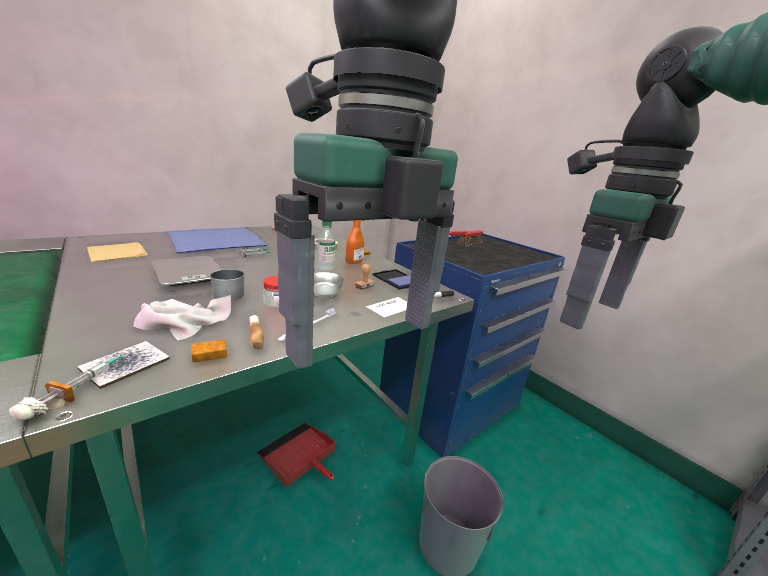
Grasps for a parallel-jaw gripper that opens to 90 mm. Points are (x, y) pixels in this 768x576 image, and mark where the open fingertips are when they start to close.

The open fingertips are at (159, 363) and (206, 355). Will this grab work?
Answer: No

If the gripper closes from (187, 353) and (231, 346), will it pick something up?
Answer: Yes

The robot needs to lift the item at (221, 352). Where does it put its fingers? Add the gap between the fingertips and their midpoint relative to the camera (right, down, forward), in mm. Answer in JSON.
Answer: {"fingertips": [[184, 357], [235, 351]], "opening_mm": 89, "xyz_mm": [-340, 130, 649]}

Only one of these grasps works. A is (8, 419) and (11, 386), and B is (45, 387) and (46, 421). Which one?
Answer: B

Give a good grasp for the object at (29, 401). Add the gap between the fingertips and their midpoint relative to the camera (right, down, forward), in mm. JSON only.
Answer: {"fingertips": [[40, 389], [47, 420]], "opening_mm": 86, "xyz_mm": [-508, 173, 494]}

